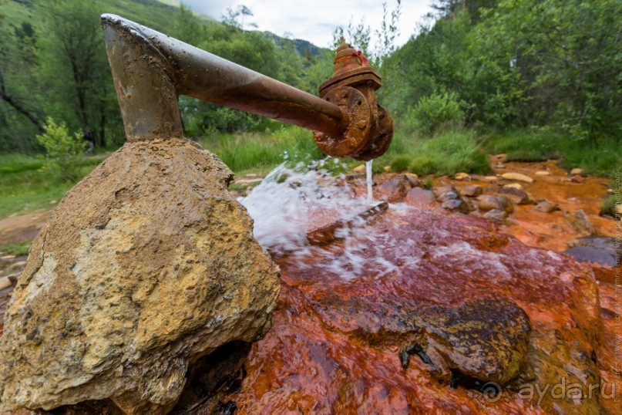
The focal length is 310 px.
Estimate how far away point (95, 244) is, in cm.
55.2
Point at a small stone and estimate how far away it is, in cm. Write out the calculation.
Position in the image: (393, 189)
Endpoints: (376, 197), (413, 179)
Apparent size = sqrt((413 - 376)^2 + (197 - 179)^2) = 41 px
True size: about 23.1 cm
Distance = focal length * true size / apparent size = 310 * 23.1 / 41 = 174.7 cm
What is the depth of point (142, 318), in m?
0.525
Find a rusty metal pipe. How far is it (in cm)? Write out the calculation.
Position in the image: (199, 79)
Endpoints: (111, 65), (347, 120)
Apparent size = sqrt((347 - 111)^2 + (120 - 65)^2) = 242 px
True size: about 48.4 cm
Distance = focal length * true size / apparent size = 310 * 48.4 / 242 = 62.0 cm
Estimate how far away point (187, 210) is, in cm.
58.2
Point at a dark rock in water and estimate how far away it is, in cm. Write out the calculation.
Position in the image: (475, 340)
Endpoints: (415, 337), (528, 342)
Apparent size = sqrt((528 - 415)^2 + (342 - 337)^2) = 113 px
True size: about 24.6 cm
Distance = focal length * true size / apparent size = 310 * 24.6 / 113 = 67.5 cm
